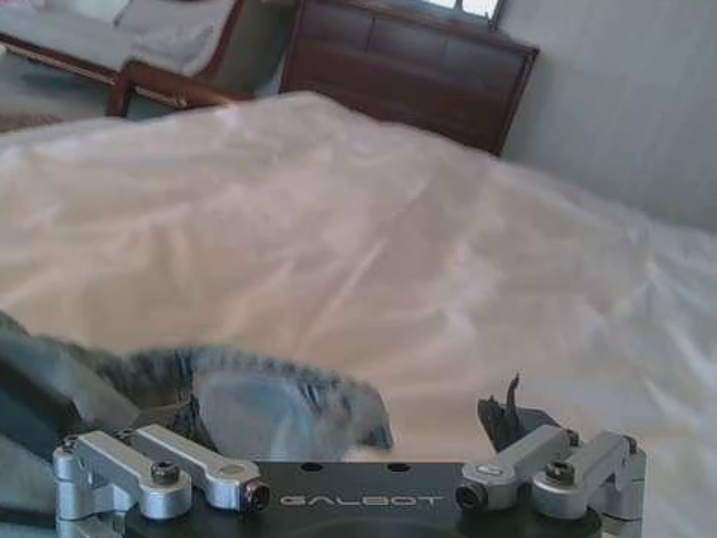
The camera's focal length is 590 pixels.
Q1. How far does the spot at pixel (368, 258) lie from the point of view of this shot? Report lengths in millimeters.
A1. 640 mm.

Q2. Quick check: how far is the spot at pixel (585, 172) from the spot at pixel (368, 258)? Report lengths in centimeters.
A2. 289.6 cm.

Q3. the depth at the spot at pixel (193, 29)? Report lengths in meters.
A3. 2.879 m.

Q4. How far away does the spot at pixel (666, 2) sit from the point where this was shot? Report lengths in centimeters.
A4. 288.6 cm.

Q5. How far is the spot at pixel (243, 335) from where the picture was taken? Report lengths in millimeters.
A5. 470 mm.

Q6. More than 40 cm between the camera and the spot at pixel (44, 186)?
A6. Yep.

